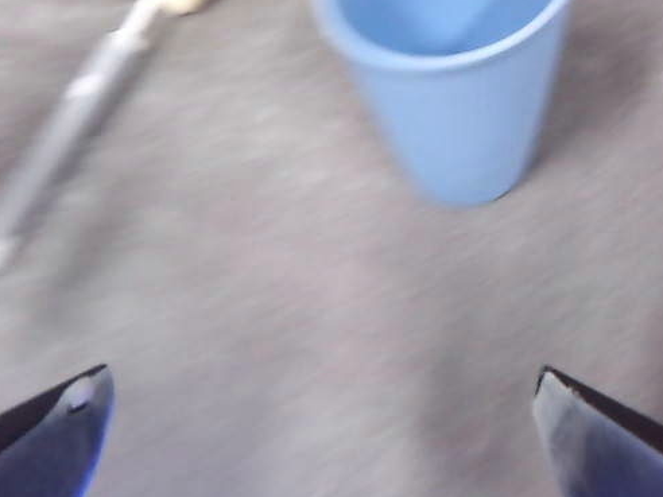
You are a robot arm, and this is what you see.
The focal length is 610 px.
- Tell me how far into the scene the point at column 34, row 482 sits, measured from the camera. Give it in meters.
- Around 0.095 meters.
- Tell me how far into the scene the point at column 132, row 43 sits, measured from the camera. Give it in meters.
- Around 0.367 meters.
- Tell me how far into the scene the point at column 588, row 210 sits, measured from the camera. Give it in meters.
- Around 0.262 meters.
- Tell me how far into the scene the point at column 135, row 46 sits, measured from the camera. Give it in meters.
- Around 0.372 meters.
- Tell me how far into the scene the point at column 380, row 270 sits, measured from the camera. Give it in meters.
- Around 0.273 meters.
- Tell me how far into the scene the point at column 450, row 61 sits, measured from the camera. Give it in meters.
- Around 0.183 meters.
